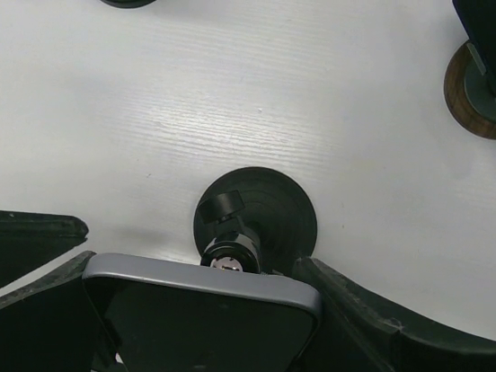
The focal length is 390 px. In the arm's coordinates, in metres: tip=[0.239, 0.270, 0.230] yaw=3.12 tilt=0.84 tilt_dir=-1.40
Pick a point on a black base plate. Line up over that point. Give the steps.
Black base plate: at (278, 215)
Spot straight below the gripper: (200, 261)
Error right in the picture ≈ 0.023 m
Error up in the picture ≈ 0.006 m
Picture right, in the arm's axes = (cos(yaw), sin(yaw)) = (cos(3.12), sin(3.12)) = (-1.000, 0.022)
Picture up, in the arm's axes = (-sin(yaw), cos(yaw)) = (-0.022, -1.000)
Move = error right × picture right + error up × picture up = 0.023 × (-1.000, 0.022) + 0.006 × (-0.022, -1.000) = (-0.023, -0.005) m
Target = tip + move = (0.239, 0.270) + (-0.023, -0.005) = (0.216, 0.265) m
Length of the move = √((-0.023)² + (-0.005)²) = 0.024 m
Lined up to begin with (within 0.02 m)? 0.024 ≥ 0.02, so no
